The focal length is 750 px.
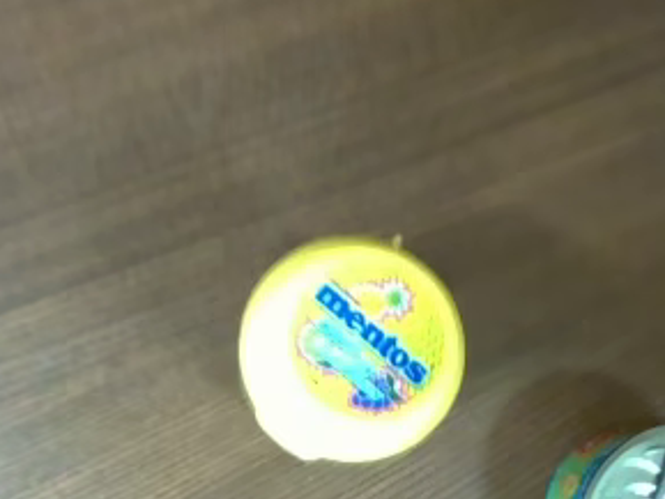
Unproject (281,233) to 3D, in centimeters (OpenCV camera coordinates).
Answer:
(-1.8, -0.6, 28.0)

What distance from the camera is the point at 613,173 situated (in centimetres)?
30.3

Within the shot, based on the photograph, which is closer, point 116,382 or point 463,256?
point 116,382

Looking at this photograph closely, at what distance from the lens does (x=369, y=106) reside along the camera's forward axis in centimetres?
29.5

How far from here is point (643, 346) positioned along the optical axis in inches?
11.36

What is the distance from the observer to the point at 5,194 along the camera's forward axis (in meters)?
0.269

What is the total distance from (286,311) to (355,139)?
127 millimetres

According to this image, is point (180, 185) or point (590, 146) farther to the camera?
point (590, 146)

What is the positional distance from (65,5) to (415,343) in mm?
196

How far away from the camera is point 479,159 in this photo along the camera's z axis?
29.6 centimetres

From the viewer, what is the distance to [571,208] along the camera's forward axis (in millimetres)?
297

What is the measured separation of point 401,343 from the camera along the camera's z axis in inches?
7.20

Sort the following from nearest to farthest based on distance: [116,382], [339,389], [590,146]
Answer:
[339,389]
[116,382]
[590,146]

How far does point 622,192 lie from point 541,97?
1.99 inches

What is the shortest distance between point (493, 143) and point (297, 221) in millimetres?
85

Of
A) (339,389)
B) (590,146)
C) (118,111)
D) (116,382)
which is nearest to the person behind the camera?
(339,389)

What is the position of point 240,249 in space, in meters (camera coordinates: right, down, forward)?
(-0.033, 0.000, 0.276)

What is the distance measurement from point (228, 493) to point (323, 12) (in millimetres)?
187

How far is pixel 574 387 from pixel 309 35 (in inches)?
6.74

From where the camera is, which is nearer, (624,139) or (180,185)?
(180,185)

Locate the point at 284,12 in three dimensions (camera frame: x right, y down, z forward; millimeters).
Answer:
(-19, -93, 298)

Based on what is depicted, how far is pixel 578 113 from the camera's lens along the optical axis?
1.005 feet

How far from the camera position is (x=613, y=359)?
0.286m
